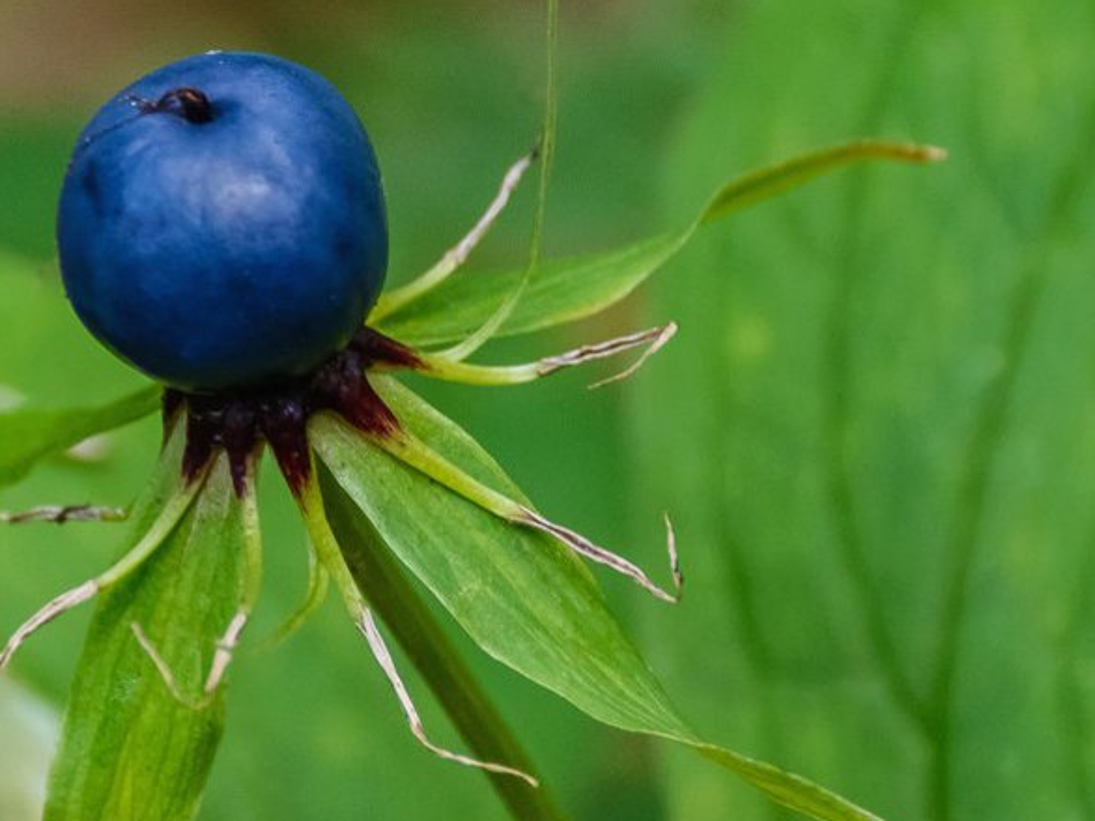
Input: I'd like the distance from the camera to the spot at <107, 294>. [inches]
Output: It's about 4.3 inches away.
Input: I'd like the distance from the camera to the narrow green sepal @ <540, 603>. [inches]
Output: It's about 4.3 inches away.
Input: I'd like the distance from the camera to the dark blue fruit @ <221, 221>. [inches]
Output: It's about 4.2 inches away.
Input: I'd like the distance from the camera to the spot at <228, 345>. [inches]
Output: It's about 4.2 inches away.
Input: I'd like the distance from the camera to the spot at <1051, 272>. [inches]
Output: It's about 5.8 inches away.
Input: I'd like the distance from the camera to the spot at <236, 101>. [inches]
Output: It's about 4.3 inches away.
